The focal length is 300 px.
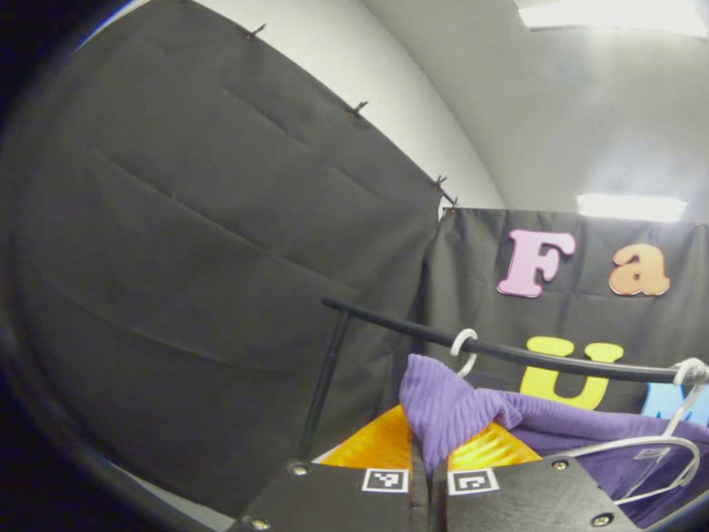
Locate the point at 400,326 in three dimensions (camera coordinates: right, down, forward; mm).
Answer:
(63, 97, 398)

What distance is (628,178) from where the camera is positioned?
5.597 feet

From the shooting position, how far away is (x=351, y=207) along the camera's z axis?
1099 mm

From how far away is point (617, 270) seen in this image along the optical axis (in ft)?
2.441

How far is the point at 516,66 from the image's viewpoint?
4.720 ft

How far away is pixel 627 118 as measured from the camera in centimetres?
120.9

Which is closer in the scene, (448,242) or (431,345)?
(431,345)

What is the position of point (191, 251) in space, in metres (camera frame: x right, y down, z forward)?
(-0.449, -0.034, 0.696)

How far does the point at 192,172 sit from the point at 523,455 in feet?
2.940

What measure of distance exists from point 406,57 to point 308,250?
2006mm

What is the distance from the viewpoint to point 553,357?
0.255 metres

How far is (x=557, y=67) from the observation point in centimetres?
123.4

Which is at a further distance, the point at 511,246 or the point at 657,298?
the point at 511,246

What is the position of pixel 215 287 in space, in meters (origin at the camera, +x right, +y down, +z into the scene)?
(-0.390, 0.070, 0.739)

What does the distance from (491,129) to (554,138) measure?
0.604m

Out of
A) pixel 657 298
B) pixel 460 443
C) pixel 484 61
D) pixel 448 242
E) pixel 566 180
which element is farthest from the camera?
pixel 566 180

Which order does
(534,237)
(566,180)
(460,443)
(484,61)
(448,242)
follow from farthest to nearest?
(566,180) → (484,61) → (448,242) → (534,237) → (460,443)

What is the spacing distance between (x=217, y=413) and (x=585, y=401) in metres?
1.100

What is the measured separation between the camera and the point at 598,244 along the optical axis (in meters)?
0.844

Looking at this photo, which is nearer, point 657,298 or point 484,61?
point 657,298

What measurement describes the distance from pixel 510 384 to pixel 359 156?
1.160m

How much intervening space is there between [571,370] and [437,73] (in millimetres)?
2601

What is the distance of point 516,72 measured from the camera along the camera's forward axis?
1485 mm
